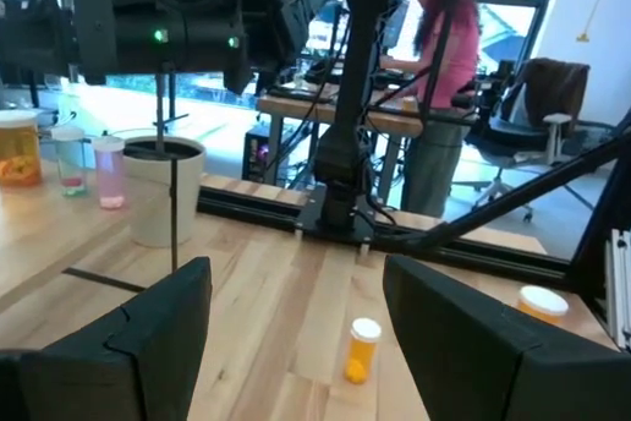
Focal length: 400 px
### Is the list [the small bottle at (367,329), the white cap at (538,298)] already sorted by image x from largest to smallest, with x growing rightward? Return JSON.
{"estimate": "no"}

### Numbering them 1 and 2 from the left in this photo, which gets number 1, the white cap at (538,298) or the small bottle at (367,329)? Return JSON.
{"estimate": "the small bottle"}

